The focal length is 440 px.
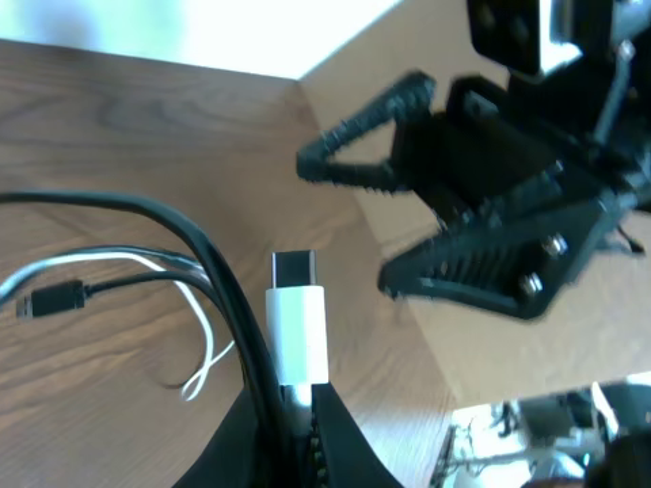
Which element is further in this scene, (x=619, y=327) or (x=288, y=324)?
(x=619, y=327)

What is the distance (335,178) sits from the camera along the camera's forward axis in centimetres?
22.8

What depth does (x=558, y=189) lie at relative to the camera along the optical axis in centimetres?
16.3

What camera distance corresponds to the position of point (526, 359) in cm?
91.3

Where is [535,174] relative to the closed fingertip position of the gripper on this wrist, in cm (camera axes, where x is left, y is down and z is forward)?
(-9.3, -6.2, 8.9)

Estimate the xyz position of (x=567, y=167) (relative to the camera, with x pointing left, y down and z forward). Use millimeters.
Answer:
(-88, -28, 168)

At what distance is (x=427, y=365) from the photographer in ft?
3.135

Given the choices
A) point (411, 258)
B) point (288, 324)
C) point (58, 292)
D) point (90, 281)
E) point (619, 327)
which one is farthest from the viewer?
point (619, 327)

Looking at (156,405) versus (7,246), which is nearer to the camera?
(7,246)

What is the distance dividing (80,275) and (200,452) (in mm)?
213

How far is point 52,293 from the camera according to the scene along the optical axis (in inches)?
14.66

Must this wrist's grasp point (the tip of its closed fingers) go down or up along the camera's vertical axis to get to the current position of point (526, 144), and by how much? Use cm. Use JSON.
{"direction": "up", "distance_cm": 7.5}

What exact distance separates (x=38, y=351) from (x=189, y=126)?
0.374 meters

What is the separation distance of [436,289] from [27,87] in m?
0.469

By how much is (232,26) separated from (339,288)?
455 mm

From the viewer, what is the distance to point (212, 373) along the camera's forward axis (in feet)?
1.592

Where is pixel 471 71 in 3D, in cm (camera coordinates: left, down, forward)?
(-26.1, -31.3, 82.0)

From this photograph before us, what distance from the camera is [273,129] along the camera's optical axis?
81.0 centimetres

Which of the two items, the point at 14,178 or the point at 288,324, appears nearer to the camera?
the point at 288,324

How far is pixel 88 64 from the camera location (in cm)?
50.7

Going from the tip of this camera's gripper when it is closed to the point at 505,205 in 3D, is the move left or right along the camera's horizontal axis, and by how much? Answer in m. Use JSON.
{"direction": "right", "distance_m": 0.073}

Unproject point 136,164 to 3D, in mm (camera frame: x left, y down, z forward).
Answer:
(227, -95, 509)

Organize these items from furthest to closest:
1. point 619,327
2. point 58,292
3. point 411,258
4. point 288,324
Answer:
1. point 619,327
2. point 58,292
3. point 411,258
4. point 288,324

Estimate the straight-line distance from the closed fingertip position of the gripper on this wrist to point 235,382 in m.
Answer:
0.444

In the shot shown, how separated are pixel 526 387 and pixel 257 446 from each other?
0.986 metres

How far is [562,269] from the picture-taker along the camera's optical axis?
0.571 ft

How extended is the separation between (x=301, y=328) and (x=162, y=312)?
1.378 feet
